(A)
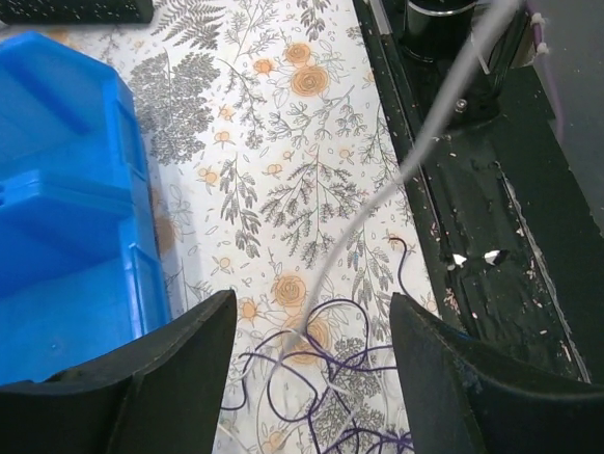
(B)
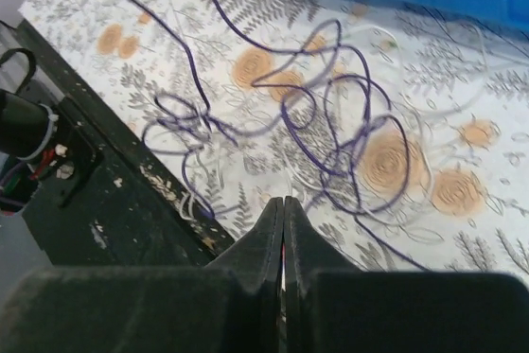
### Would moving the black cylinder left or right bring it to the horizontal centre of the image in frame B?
right

